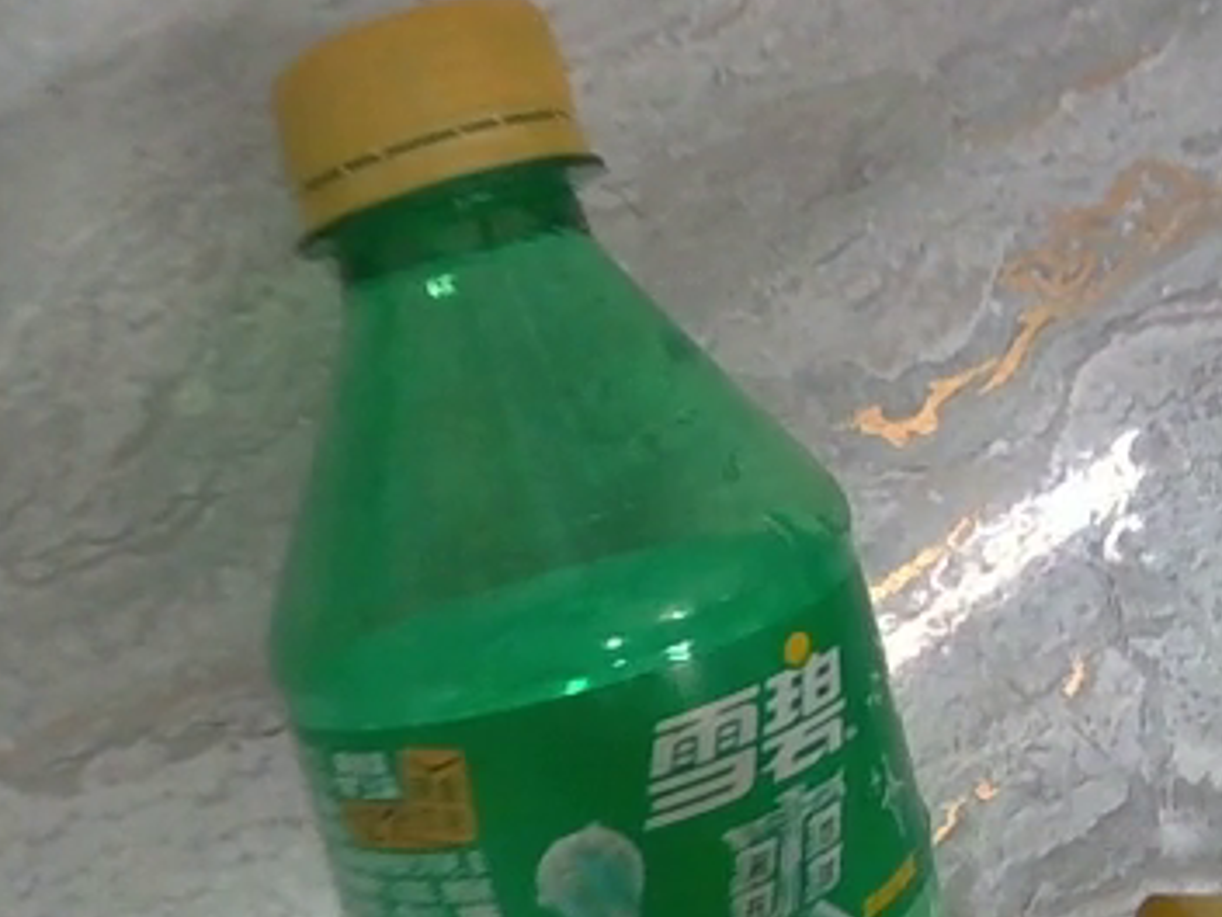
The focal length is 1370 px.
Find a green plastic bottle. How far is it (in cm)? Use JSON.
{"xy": [605, 818], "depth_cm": 11.2}
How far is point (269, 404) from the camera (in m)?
0.17
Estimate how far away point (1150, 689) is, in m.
0.18
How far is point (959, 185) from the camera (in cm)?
17.3
